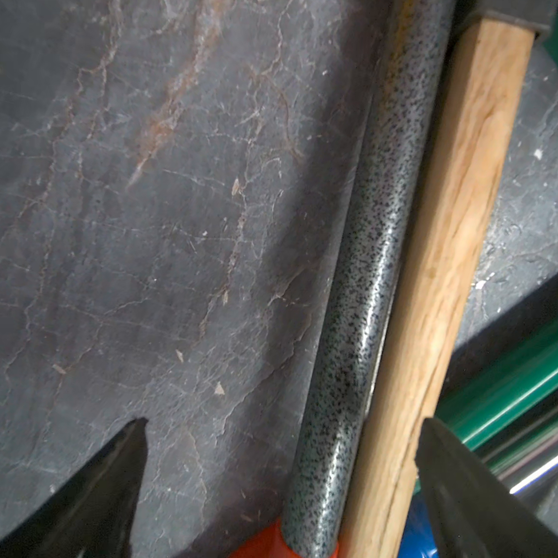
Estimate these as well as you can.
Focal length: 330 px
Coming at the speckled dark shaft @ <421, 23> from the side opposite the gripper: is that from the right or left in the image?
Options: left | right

right

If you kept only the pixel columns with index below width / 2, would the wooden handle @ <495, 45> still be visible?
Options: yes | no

no

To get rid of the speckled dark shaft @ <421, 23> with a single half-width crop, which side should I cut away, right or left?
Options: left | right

right

